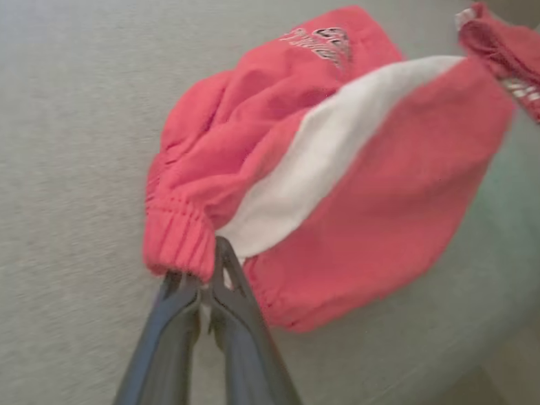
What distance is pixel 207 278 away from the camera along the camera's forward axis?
8.2cm

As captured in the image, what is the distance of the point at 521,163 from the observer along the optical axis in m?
0.367

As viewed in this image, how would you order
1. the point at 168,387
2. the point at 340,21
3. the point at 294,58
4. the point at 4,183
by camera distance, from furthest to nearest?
the point at 340,21 → the point at 294,58 → the point at 4,183 → the point at 168,387

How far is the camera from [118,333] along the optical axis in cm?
15.3

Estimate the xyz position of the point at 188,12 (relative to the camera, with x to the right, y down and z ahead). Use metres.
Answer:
(-0.080, -0.188, 0.327)

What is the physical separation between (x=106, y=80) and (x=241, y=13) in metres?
0.181

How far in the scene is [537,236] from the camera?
329 millimetres

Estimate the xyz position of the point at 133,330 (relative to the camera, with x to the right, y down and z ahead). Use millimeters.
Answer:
(-68, 64, 157)

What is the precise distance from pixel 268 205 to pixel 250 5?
331mm

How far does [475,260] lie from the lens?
0.924 feet

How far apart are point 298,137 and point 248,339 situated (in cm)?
8.1

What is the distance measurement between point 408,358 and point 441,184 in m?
0.110

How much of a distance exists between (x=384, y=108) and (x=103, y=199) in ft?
0.506

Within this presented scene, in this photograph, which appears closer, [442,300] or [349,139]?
[349,139]

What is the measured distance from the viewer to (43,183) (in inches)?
6.87

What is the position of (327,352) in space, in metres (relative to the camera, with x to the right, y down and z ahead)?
(0.032, 0.086, 0.198)

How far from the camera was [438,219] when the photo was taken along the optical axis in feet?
0.674

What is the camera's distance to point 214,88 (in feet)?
0.650

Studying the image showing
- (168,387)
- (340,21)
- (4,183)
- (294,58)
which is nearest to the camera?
(168,387)

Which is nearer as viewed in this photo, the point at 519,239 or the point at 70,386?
the point at 70,386

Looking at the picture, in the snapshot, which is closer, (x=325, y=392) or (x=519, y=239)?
(x=325, y=392)

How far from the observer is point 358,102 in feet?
0.479

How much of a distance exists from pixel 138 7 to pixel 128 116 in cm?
15.6
